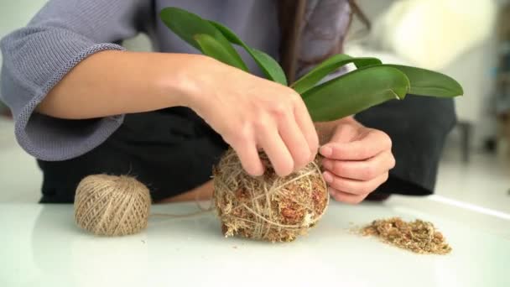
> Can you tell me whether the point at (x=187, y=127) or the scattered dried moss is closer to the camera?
scattered dried moss
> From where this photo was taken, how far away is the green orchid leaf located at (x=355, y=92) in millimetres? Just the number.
721
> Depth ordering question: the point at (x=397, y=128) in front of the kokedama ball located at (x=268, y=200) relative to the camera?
no
